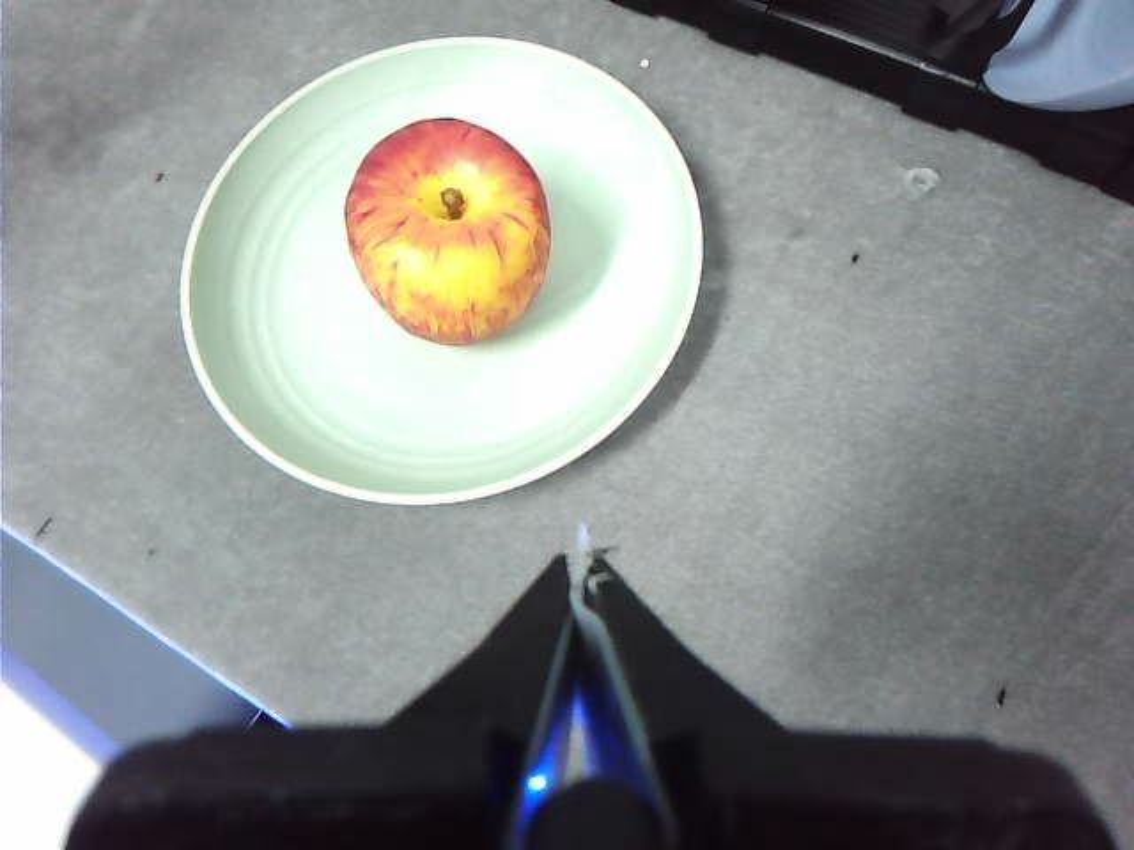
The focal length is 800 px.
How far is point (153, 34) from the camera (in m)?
0.382
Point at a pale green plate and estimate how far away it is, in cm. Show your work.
Pixel: (372, 411)
Edge pixels: (183, 270), (699, 270)
Size in the image = 699 − 183 = 516 px
Physical size ≈ 19.4 cm
Distance from the camera = focal length × physical size ÷ size in the image = 800 × 19.4 ÷ 516 = 30.1 cm
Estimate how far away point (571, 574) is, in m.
0.122
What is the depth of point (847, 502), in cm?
28.6
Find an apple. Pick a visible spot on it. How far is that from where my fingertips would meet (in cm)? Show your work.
Where the fingertips would meet: at (580, 576), depth ≈ 13.4 cm
Apple: at (447, 204), depth ≈ 26.1 cm
Ahead = object depth − fingertip depth = 26.1 − 13.4 = 12.7 cm
Right of the fingertips ≈ -4.4 cm
Down from the fingertips ≈ -9.7 cm
Straight-line distance = √(ahead² + right² + down²) = √(12.7² + (-4.4)² + (-9.7)²) = 16.6 cm
